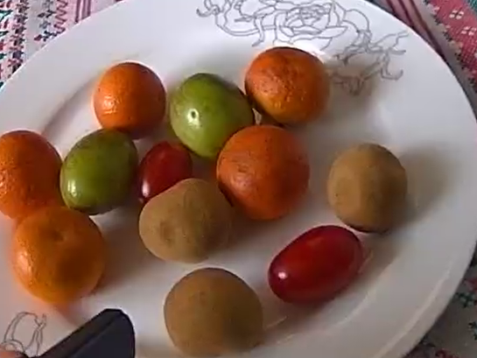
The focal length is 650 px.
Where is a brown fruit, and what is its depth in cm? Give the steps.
Location: (366, 188)
Edge pixels: (366, 143), (366, 231)
Span in the image = 231 - 143 = 88 px
True span ≈ 2.8 cm
Depth = focal length * true span / span in the image = 650 * 2.8 / 88 = 20.7 cm
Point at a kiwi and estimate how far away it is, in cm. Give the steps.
Location: (210, 306)
Edge pixels: (164, 319), (260, 303)
Span in the image = sqrt((260 - 164)^2 + (319 - 303)^2) = 97 px
True span ≈ 3.0 cm
Depth = focal length * true span / span in the image = 650 * 3.0 / 97 = 20.1 cm
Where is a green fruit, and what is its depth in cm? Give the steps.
Location: (210, 109)
Edge pixels: (178, 139), (234, 86)
Span in the image = sqrt((234 - 178)^2 + (139 - 86)^2) = 77 px
True span ≈ 2.8 cm
Depth = focal length * true span / span in the image = 650 * 2.8 / 77 = 23.6 cm
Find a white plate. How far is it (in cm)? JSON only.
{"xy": [395, 94], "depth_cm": 25.2}
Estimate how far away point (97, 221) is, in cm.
23.2
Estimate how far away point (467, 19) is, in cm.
28.2
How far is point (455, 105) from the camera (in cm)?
24.1
